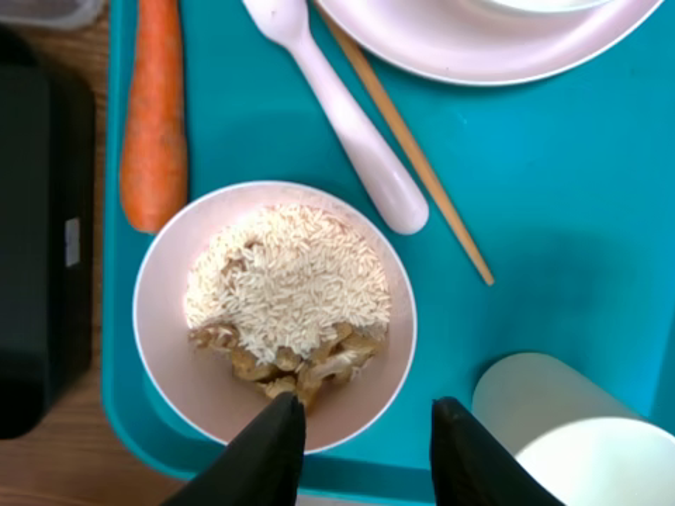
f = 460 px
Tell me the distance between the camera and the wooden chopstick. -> Approximately 21.1 cm.
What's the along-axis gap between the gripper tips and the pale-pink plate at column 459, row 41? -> Approximately 15.6 cm.
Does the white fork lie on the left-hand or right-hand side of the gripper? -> Right.
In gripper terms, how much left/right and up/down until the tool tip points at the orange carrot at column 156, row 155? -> Left 9.4 cm, up 2.2 cm.
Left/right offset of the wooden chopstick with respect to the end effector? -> Left 0.5 cm.
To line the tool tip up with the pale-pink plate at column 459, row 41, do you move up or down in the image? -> Up.
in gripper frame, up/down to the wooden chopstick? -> Up 6.2 cm.
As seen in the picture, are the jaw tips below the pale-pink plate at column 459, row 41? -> Yes.
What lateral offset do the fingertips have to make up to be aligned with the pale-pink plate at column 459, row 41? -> Right 4.1 cm.
